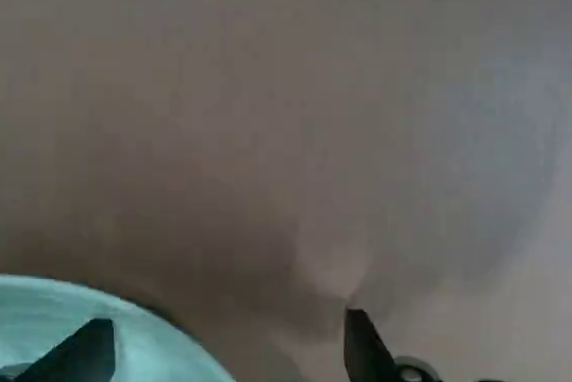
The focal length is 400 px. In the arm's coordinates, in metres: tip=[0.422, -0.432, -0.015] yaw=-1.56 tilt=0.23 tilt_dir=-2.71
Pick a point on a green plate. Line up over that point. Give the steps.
Green plate: pixel (164, 370)
Spot straight below the gripper: (231, 315)
Gap right in the image ≈ -0.025 m
Gap up in the image ≈ -0.014 m
Image right, in the arm's axes = (cos(yaw), sin(yaw)) = (cos(-1.56), sin(-1.56)) = (0.011, -1.000)
Image up, in the arm's axes = (-sin(yaw), cos(yaw)) = (1.000, 0.011)
Move = gap right * image right + gap up * image up = -0.025 * (0.011, -1.000) + (-0.014) * (1.000, 0.011) = (-0.014, 0.025) m
Goal = tip + move = (0.422, -0.432) + (-0.014, 0.025) = (0.408, -0.407) m
Distance to move = sqrt((-0.014)^2 + 0.025^2) = 0.029 m
Lined up already (within 0.02 m)? 0.029 >= 0.02, so no
